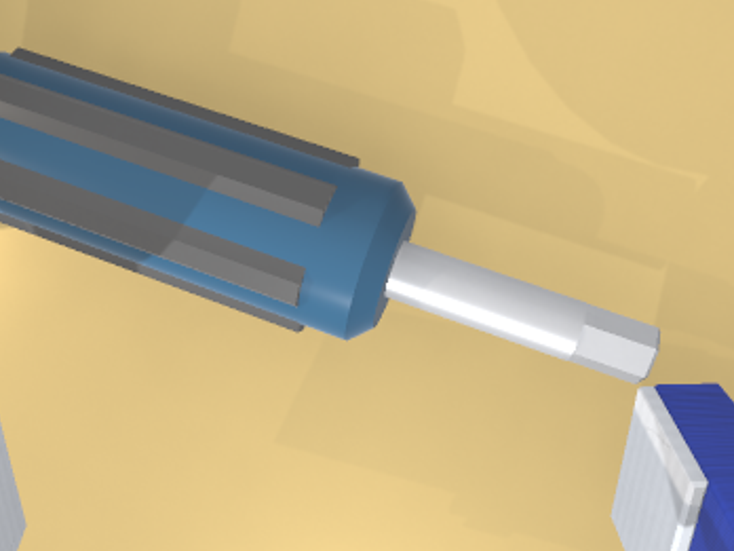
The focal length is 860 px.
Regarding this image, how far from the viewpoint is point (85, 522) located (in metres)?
0.155

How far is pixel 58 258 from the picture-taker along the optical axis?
146mm

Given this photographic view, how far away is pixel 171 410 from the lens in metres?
0.148

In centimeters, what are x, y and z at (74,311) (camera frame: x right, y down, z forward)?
(-5.1, 0.6, 14.8)

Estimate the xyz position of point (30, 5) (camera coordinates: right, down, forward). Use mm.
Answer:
(-56, -45, 139)

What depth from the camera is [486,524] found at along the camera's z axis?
0.141 metres

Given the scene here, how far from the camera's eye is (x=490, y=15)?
0.126 meters

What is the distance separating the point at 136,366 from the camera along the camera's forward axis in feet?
0.483

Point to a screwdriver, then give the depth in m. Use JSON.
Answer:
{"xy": [233, 212], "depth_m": 0.113}

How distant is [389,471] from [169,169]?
62 mm

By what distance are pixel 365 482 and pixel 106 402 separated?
0.048 metres

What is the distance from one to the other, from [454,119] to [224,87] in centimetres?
3.7

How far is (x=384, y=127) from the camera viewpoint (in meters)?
0.132

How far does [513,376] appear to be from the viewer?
5.33 inches
